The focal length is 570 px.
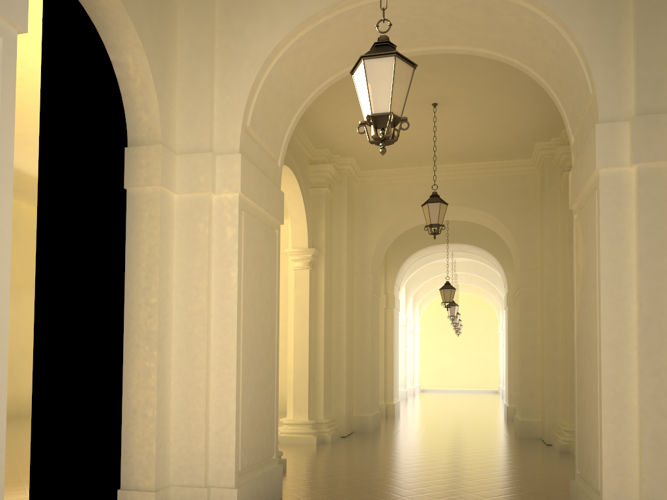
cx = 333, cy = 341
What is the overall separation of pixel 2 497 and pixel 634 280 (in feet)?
17.1

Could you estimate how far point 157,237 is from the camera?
5912mm

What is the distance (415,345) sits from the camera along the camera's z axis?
35.2 meters

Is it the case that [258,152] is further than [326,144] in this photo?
No

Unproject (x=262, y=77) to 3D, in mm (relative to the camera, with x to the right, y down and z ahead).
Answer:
(-785, -2931, 6334)

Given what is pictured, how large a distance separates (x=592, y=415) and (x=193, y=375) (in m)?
4.10

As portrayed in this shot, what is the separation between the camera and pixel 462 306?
39988 millimetres

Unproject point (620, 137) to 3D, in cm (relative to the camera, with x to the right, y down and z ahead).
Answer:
(265, -188, 526)

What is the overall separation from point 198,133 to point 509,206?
373 inches

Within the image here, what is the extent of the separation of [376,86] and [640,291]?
299 centimetres

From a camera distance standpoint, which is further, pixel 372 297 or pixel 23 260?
pixel 23 260

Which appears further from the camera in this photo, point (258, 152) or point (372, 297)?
point (372, 297)

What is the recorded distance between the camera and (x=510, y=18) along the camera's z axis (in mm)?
6029

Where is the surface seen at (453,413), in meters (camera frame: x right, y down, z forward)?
(4.25, 2.55, 20.17)

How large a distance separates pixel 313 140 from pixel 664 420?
9.61m

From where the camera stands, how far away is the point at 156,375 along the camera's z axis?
5.86 meters

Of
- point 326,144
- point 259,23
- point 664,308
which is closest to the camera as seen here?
point 664,308

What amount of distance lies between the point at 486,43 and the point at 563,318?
7.01 m

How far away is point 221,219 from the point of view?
619 centimetres

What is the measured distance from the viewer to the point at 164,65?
6.01m

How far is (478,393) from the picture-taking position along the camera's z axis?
33486mm

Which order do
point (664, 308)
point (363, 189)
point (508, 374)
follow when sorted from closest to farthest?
1. point (664, 308)
2. point (363, 189)
3. point (508, 374)

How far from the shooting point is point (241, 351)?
624 cm
